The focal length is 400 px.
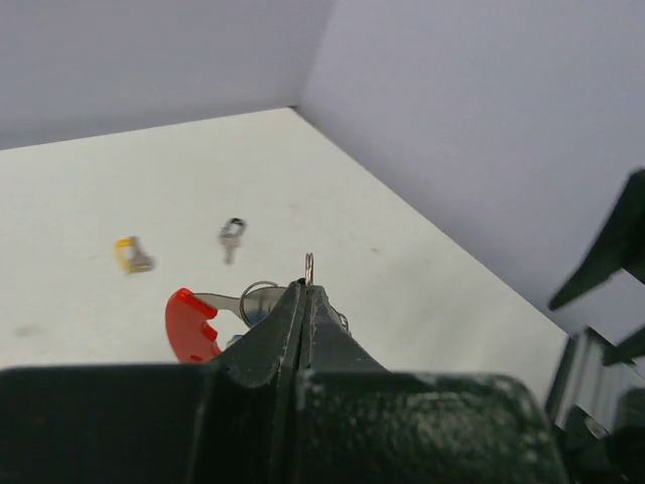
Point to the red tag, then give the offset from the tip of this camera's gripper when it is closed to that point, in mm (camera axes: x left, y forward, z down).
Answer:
(189,325), offset (53, 26, 18)

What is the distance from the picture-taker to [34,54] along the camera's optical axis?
453 millimetres

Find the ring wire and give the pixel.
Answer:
(308, 266)

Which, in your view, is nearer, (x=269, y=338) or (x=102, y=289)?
(x=269, y=338)

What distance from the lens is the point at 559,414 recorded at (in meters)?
0.531

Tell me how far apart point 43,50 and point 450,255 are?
2.145ft

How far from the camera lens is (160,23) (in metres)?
0.536

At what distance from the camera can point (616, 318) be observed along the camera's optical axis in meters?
0.662

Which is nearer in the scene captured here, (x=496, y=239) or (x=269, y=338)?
(x=269, y=338)

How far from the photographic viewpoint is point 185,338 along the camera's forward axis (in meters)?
0.180

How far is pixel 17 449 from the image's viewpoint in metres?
0.030

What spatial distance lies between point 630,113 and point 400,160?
0.372 m

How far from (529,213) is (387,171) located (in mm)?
284

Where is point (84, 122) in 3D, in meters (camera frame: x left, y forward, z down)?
(0.334, 0.555, -0.175)

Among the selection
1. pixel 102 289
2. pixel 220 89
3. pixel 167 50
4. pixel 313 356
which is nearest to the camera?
pixel 313 356

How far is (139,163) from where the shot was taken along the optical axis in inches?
22.19

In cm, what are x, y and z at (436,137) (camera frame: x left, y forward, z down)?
(-21.9, 74.3, -20.4)

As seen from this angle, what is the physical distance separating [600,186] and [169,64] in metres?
0.687

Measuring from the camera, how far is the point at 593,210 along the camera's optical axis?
62.7cm
